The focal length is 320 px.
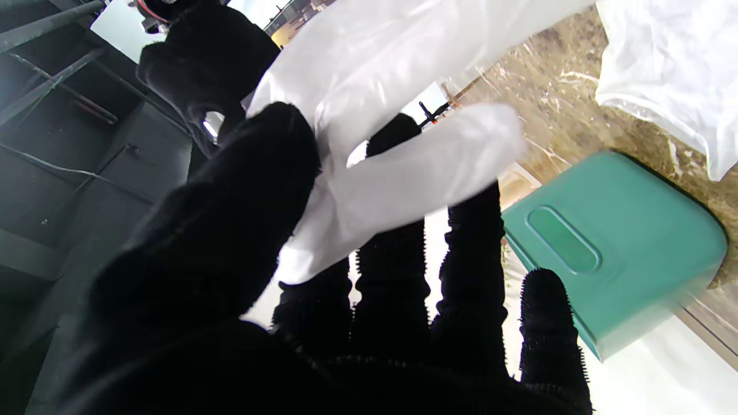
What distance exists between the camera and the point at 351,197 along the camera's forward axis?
4.10 inches

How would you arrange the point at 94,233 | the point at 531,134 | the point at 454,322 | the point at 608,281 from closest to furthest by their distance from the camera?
the point at 454,322
the point at 608,281
the point at 531,134
the point at 94,233

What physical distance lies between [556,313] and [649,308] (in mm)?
241

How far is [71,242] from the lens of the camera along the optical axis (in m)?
2.148

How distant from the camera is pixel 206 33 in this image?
190 millimetres

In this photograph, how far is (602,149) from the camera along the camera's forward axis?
0.352m

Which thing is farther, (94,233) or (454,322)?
(94,233)

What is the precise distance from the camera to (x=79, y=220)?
2.219 metres

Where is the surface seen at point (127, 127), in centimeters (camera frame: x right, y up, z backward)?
(-223.2, 77.1, -283.1)

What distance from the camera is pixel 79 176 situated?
8.071ft

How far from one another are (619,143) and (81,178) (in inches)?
131.75

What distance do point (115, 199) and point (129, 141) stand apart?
597 mm

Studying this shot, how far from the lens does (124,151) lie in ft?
8.722

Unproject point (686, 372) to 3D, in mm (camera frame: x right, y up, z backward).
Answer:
(485, -247, -476)

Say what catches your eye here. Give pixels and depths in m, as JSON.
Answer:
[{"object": "basket", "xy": [610, 248], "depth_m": 0.276}, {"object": "glove", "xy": [426, 168], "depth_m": 0.101}]

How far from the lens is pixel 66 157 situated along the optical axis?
246.2 cm

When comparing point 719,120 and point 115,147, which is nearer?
point 719,120

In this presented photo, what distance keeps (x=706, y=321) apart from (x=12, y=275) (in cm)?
296.1
